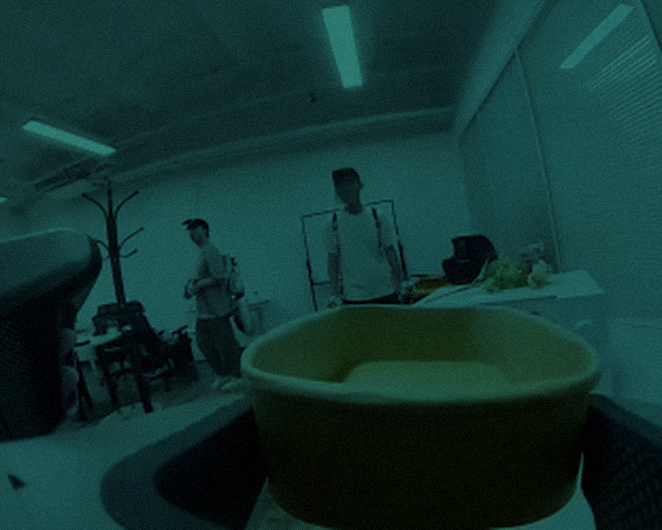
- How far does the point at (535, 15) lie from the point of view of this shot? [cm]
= 142
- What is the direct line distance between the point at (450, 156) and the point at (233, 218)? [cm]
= 353
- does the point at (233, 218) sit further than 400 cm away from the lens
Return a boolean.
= True
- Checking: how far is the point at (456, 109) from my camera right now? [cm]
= 383
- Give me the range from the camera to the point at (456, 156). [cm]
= 438
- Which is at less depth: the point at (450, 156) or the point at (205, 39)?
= point at (205, 39)
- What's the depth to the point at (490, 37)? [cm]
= 218
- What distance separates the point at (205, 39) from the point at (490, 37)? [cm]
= 344
